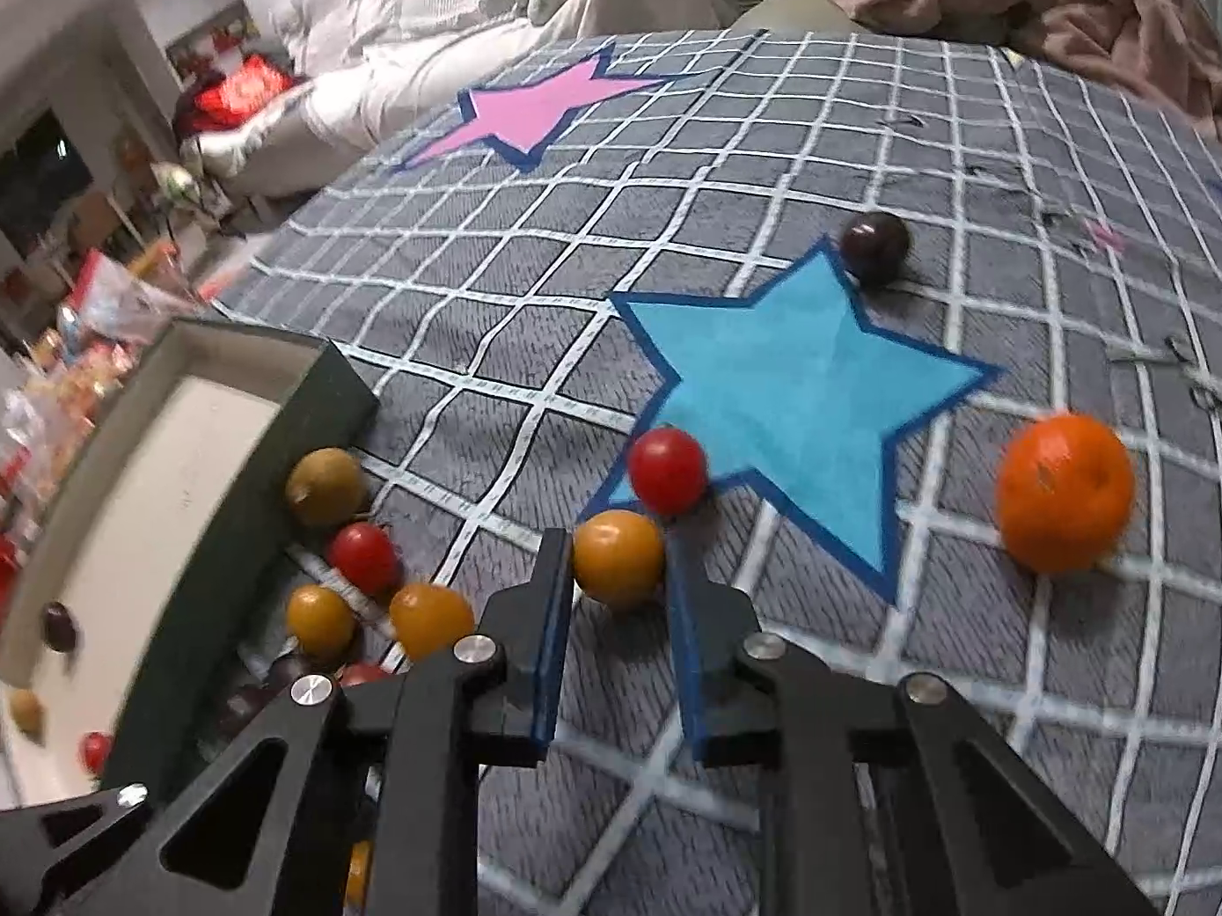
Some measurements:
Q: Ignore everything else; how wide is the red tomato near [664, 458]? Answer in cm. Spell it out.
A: Two centimetres.
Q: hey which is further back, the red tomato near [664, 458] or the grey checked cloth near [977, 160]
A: The grey checked cloth.
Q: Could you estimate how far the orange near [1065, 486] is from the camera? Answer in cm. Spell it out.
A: Nine centimetres.
